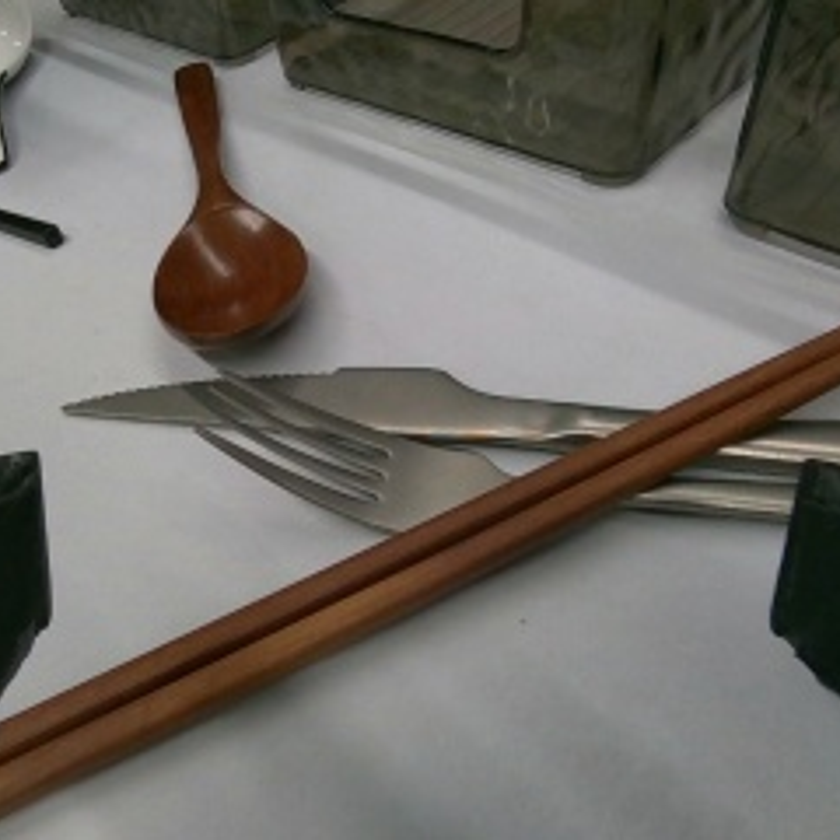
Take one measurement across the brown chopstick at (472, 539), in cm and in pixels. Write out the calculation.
Physical size ≈ 1.3 cm
Opposite edges: (457, 508), (488, 571)
Apparent size = √((488 - 457)² + (571 - 508)²) = 70 px
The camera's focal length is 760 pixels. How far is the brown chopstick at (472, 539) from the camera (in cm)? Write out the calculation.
Depth = focal length · physical size / apparent size = 760 · 1.3 / 70 = 14.1 cm
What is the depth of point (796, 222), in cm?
18.0
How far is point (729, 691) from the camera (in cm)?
12.3
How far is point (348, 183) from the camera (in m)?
0.238
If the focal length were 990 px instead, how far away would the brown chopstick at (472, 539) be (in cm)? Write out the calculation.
Depth = focal length · physical size / apparent size = 990 · 1.3 / 70 = 18.4 cm
